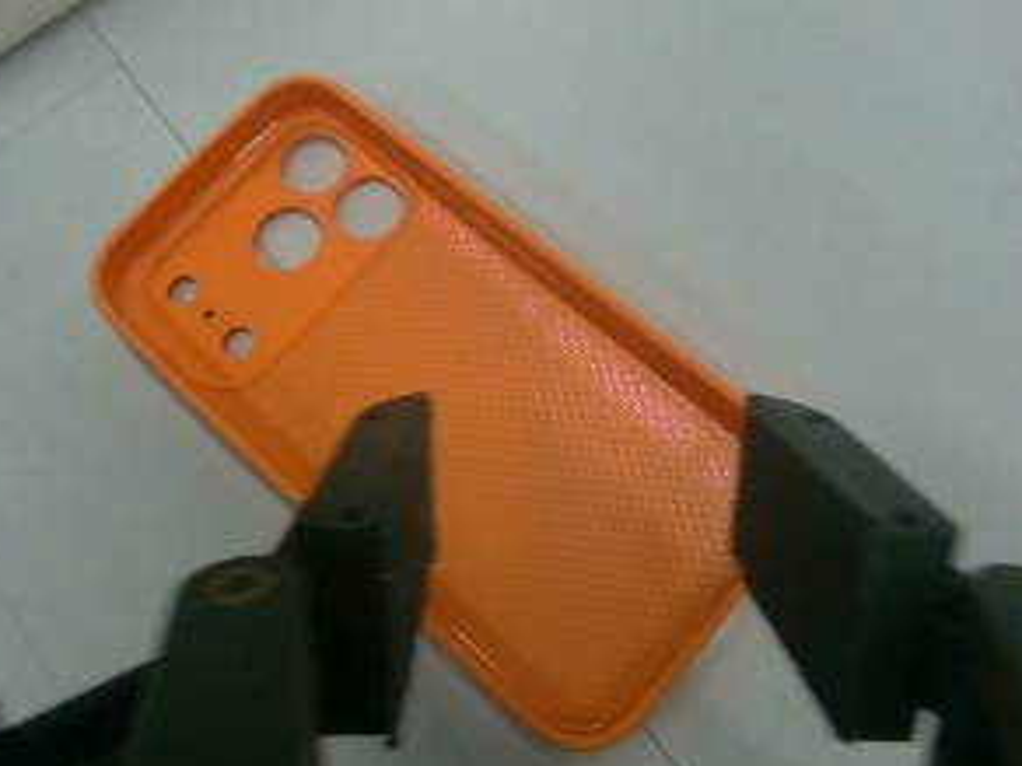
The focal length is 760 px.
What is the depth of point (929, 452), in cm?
15.3
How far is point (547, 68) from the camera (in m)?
0.19
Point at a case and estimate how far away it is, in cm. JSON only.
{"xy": [477, 316], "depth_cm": 16.9}
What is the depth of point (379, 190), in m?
0.18
